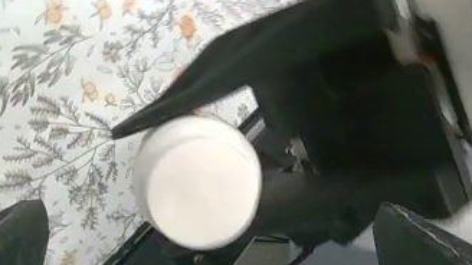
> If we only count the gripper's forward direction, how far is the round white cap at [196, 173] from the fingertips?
around 37 mm
